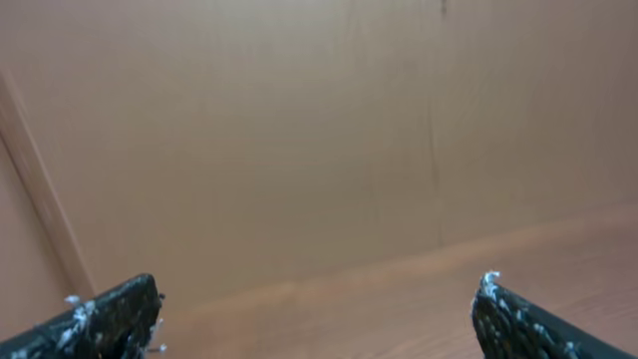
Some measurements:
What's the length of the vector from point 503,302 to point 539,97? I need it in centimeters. 79.7 centimeters
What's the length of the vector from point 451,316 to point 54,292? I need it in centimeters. 82.7 centimeters
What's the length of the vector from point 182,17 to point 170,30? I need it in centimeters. 3.4 centimeters
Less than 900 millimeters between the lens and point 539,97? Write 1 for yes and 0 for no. 1
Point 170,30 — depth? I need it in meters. 0.613 meters
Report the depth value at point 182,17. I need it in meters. 0.610 meters
